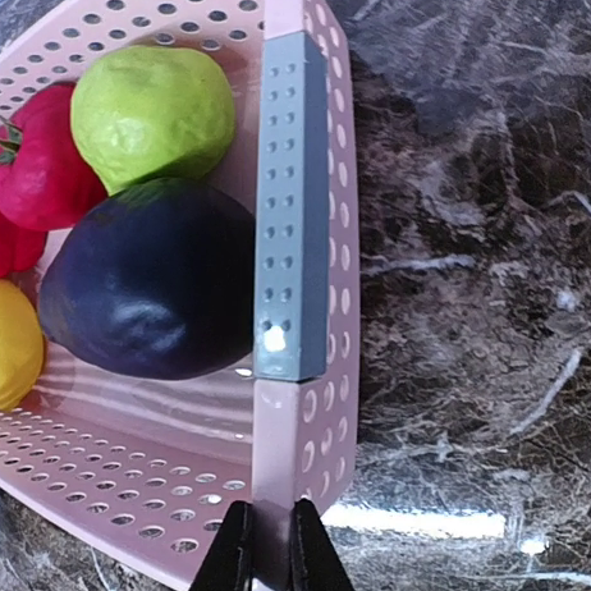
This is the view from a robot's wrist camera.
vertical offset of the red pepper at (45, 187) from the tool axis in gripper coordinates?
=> up 5.4 cm
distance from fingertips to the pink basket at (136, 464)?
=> about 10.7 cm
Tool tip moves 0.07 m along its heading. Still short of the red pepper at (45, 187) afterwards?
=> yes
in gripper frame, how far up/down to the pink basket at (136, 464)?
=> down 5.7 cm
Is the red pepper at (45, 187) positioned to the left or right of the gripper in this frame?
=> left
